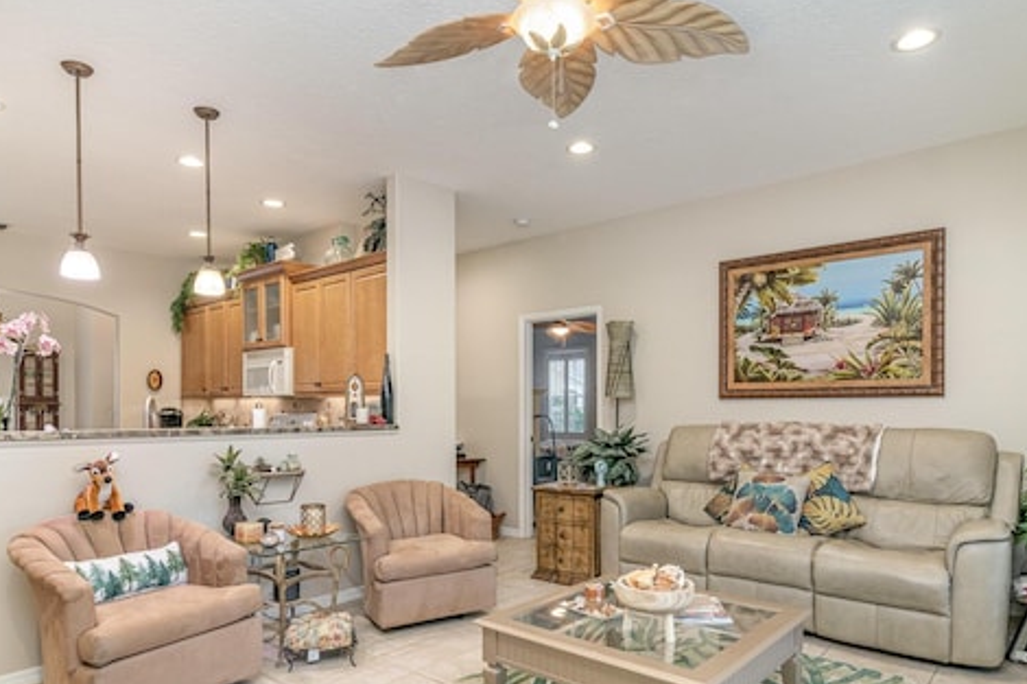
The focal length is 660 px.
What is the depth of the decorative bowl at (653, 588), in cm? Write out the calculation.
Opposite edges: (612, 590), (695, 586)
Physical span ≈ 31.4 cm
Span in pixels = √((695 − 612)² + (590 − 586)²) = 83 px
Depth = focal length × physical span ÷ span in pixels = 660 × 31.4 ÷ 83 = 249.7 cm
